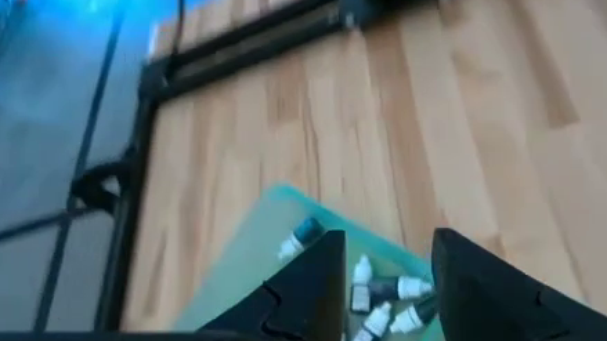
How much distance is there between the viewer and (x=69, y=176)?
7.345ft

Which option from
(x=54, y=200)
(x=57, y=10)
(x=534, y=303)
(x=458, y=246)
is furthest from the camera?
(x=57, y=10)

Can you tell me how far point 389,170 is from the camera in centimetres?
42.6

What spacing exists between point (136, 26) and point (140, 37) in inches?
4.84

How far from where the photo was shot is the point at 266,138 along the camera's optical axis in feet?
1.72

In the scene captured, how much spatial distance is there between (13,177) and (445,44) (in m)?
2.62

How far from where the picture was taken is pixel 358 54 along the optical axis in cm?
51.6

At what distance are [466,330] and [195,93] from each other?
0.59 meters

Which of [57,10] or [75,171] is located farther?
[57,10]

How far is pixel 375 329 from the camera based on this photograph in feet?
1.14

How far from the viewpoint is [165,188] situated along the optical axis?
22.55 inches

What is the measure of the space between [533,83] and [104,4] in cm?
309.0

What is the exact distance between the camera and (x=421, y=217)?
388mm

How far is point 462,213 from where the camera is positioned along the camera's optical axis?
0.37 metres

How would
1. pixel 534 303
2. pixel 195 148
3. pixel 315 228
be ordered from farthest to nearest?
pixel 195 148
pixel 315 228
pixel 534 303

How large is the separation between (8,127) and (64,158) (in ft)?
2.36

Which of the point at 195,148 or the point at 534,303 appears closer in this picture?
the point at 534,303

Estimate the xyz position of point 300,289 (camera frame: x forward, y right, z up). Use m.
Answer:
(0.074, 0.000, -0.020)

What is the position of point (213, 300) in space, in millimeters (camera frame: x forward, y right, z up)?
(396, -76, -112)

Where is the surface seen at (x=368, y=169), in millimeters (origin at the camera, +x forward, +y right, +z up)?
(439, 65, 1)

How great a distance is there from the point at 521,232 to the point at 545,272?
3.6 centimetres

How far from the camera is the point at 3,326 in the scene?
195.0 cm
